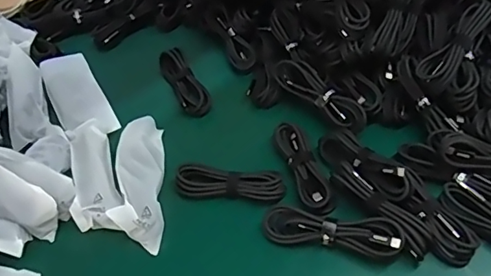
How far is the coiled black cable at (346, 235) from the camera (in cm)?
44.4
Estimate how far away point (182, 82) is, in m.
0.585
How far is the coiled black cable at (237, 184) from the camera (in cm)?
49.7
